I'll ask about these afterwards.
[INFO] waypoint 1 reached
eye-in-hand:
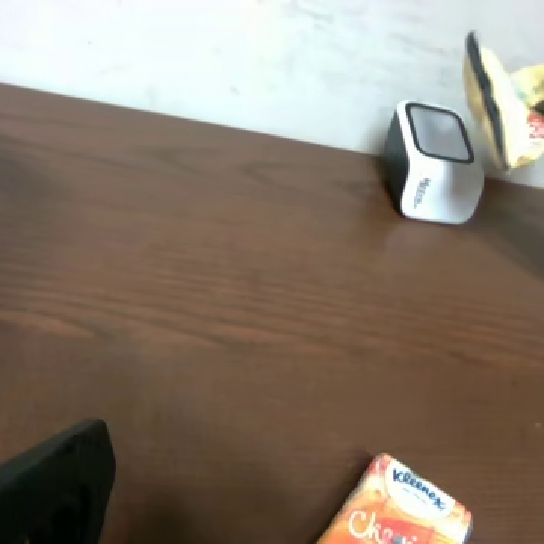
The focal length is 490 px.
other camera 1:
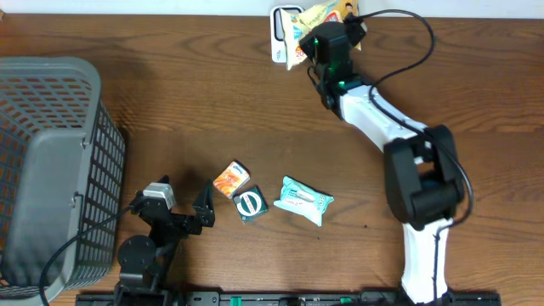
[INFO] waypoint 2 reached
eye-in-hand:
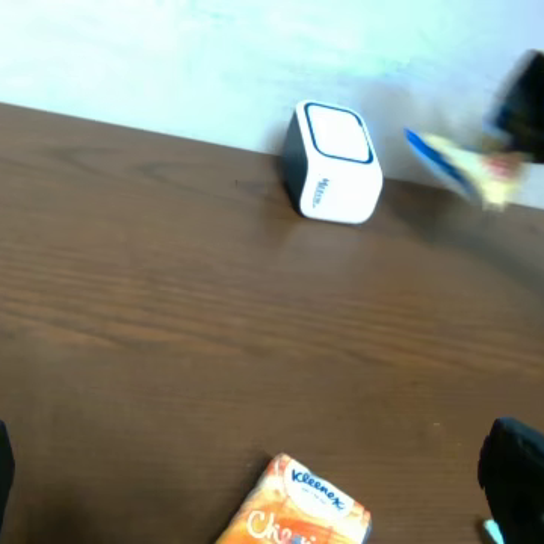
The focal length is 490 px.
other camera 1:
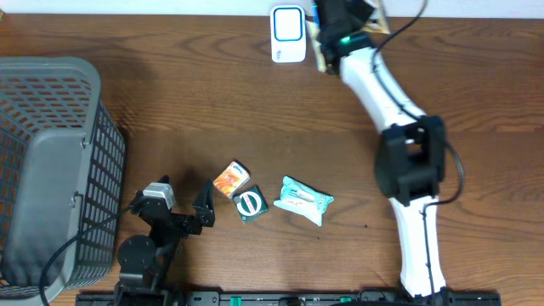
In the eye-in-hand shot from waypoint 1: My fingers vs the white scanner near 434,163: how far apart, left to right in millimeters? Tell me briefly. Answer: It's 88mm right.
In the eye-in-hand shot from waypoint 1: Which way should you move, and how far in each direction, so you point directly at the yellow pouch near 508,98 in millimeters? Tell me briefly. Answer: Correction is 129mm right and 26mm up.
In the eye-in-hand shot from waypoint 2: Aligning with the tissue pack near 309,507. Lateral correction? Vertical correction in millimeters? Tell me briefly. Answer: 31mm right and 128mm down to line up with the tissue pack near 309,507.
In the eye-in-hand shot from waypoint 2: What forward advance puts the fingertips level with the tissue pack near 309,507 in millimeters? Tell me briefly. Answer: Estimated 87mm.
